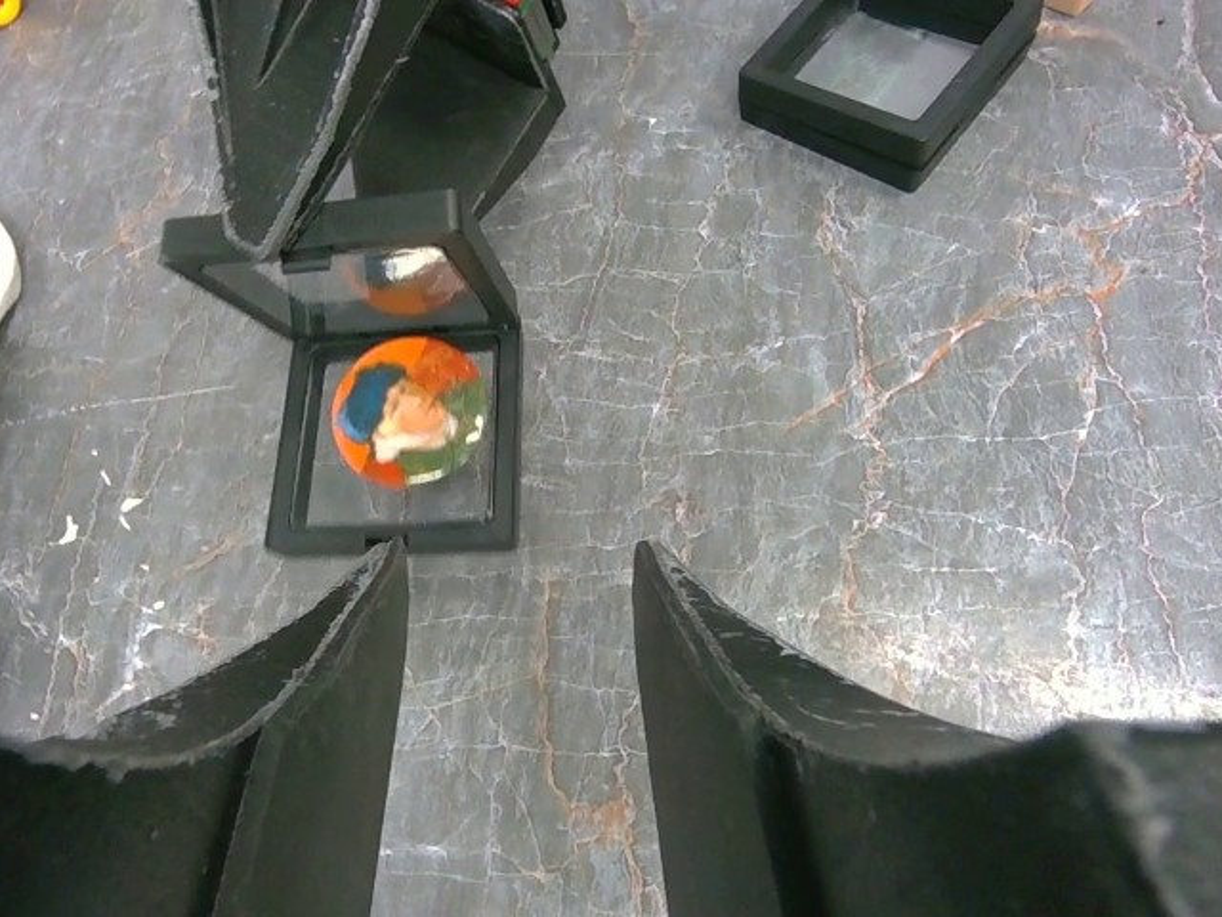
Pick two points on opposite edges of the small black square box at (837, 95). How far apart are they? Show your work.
True size ~ 8.0 cm
Endpoints: (739, 95), (991, 95)
Size in pixels = 991 - 739 = 252 px
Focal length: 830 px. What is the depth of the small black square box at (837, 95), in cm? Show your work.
Depth = focal length * true size / size in pixels = 830 * 8.0 / 252 = 26.3 cm
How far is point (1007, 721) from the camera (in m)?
0.203
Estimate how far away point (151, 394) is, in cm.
31.1
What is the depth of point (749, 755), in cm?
7.1
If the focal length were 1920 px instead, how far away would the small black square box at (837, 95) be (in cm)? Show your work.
Depth = focal length * true size / size in pixels = 1920 * 8.0 / 252 = 61.0 cm
